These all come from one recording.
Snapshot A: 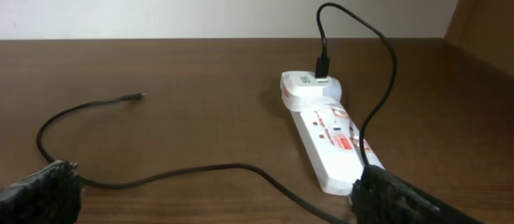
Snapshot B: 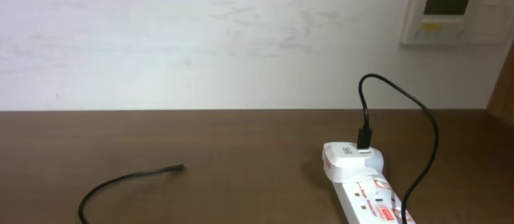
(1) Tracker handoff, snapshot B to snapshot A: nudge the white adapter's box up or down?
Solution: up
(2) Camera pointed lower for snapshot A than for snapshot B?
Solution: yes
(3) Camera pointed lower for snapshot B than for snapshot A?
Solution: no
